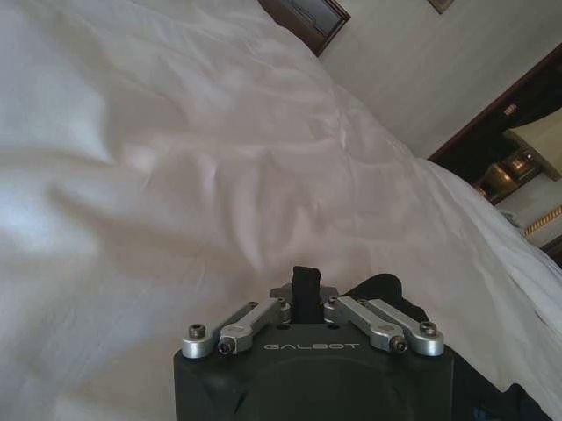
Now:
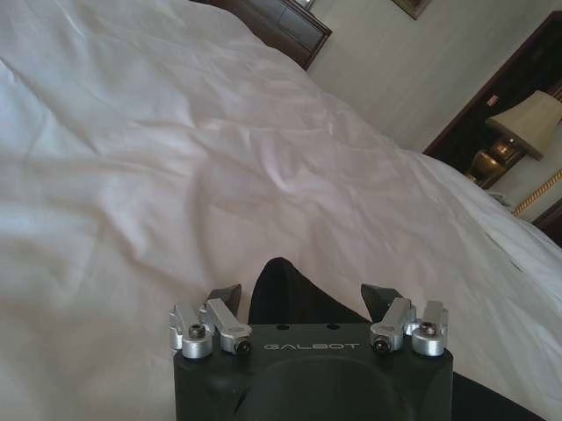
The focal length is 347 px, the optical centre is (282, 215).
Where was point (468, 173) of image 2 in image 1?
[478, 185]
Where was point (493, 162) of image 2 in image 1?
[507, 178]
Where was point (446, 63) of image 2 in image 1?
[466, 64]
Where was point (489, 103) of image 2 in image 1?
[506, 113]
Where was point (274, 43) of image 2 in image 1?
[284, 21]
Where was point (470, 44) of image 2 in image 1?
[494, 46]
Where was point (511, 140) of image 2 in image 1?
[529, 156]
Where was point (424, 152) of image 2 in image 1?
[430, 158]
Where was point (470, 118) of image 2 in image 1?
[484, 126]
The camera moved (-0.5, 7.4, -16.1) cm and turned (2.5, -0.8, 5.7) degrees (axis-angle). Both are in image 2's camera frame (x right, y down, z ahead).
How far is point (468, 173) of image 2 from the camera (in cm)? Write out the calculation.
Same point in image 1: (478, 185)
Lens distortion: small
Without the rotation = (478, 185) rotated by (-2.5, 0.8, -5.7) degrees = (480, 180)
Shift in x = 480 - 468 = 12 px
Pixels from centre = 480 - 282 = 198 px
Depth = (focal length × move right - pixels from centre × move ahead) / shift = (347 × (-0.5) - 198 × (-16.1)) / 12 = (-173.5 - (-3187.8)) / 12 = 3014.3 / 12 = 251.2 cm
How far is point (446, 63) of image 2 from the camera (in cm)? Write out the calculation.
Same point in image 1: (466, 64)
Lens distortion: small
Without the rotation = (466, 64) rotated by (-2.5, 0.8, -5.7) degrees = (454, 63)
Shift in x = 454 - 446 = 8 px, too small to triangulate
Estimated depth ≈ 329.9 cm
